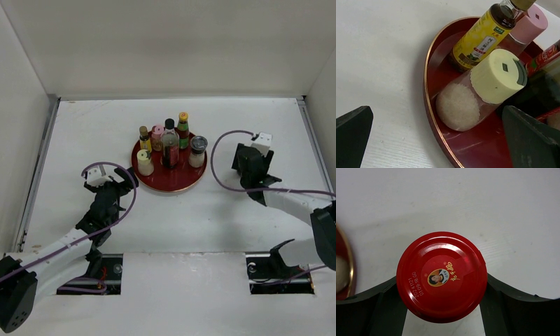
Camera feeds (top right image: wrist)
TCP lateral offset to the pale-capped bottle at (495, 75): 0.053 metres right
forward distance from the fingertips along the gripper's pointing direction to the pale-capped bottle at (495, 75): 0.060 metres
